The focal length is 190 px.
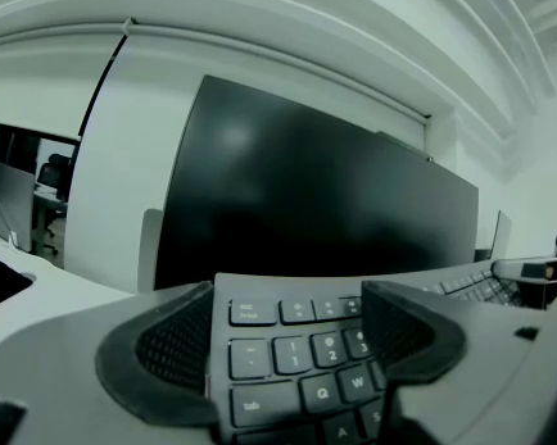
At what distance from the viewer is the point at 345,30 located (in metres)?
0.551

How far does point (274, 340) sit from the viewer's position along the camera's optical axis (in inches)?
3.15

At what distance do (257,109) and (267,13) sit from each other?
77.6cm

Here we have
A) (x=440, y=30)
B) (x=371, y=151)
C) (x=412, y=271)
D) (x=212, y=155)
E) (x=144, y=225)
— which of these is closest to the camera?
(x=212, y=155)

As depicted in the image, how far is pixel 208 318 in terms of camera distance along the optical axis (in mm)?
86

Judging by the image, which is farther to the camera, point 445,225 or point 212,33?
point 212,33

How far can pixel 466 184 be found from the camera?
28.3 cm

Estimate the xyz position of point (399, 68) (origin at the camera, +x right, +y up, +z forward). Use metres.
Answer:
(0.571, 0.708, 0.630)

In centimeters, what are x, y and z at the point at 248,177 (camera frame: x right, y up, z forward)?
(-2.8, 4.0, 17.2)

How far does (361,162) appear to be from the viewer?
0.670 ft

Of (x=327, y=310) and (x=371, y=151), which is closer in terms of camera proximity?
(x=327, y=310)

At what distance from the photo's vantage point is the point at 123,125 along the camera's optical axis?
63.4 cm

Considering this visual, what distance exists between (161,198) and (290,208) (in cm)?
71.5

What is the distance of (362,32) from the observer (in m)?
0.579

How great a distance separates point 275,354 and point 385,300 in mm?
49

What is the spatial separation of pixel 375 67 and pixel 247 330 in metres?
1.078

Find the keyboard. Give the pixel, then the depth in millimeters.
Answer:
[302,354], 77 millimeters

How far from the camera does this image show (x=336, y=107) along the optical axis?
2.655 feet
